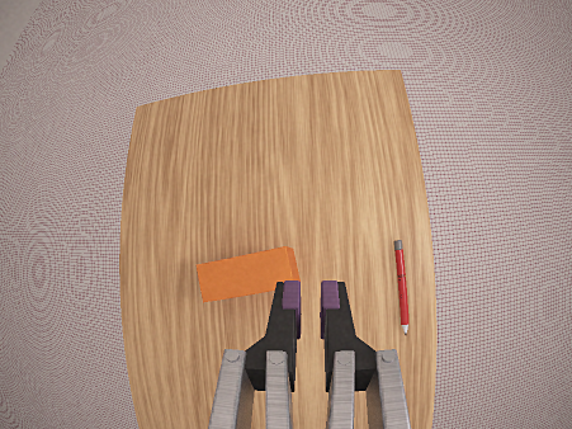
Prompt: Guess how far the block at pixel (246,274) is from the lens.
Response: The camera sees the block at pixel (246,274) at a depth of 33.6 centimetres.

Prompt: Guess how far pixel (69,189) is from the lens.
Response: The camera sees pixel (69,189) at a depth of 159.4 centimetres.

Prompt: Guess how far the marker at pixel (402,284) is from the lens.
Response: The camera sees the marker at pixel (402,284) at a depth of 35.1 centimetres.

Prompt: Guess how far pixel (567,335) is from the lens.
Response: The camera sees pixel (567,335) at a depth of 92.4 centimetres.

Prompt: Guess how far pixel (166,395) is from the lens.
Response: The camera sees pixel (166,395) at a depth of 38.8 centimetres.

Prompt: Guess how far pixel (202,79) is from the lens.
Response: The camera sees pixel (202,79) at a depth of 153.5 centimetres.

